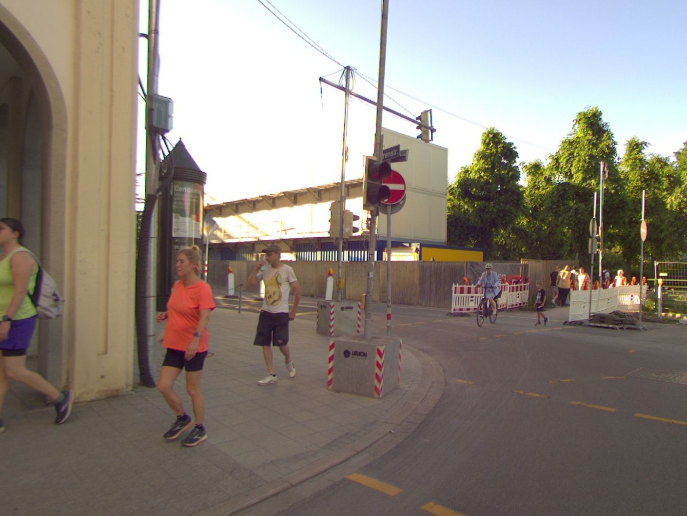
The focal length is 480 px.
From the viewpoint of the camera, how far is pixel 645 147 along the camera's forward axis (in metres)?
31.0

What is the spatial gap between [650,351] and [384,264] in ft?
49.8

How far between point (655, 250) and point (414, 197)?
68.4 feet

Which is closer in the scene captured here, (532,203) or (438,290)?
(438,290)

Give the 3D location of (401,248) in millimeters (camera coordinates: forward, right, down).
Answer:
(24158, 2965, -478)

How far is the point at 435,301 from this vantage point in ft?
69.4

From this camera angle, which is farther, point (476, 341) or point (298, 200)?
point (298, 200)

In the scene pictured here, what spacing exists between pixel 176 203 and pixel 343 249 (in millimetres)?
12822

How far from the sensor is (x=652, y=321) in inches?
615

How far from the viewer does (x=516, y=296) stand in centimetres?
1999

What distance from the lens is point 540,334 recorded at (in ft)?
36.9

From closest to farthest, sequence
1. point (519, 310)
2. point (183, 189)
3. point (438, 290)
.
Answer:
point (183, 189), point (519, 310), point (438, 290)

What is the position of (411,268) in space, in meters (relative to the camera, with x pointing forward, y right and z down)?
(22.22, 3.18, 0.49)

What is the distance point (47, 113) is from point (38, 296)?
1922 mm

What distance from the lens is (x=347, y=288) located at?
25.4 m

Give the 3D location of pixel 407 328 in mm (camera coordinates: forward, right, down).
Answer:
(12276, 1660, 1747)

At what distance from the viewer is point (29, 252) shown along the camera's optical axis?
14.1 feet

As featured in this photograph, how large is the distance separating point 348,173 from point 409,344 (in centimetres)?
1847

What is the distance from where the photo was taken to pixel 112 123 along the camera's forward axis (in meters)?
5.32

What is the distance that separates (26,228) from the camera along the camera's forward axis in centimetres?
442

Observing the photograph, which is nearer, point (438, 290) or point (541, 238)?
point (438, 290)

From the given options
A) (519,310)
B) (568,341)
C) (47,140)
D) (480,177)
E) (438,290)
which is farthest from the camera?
(480,177)

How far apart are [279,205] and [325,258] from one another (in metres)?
5.97
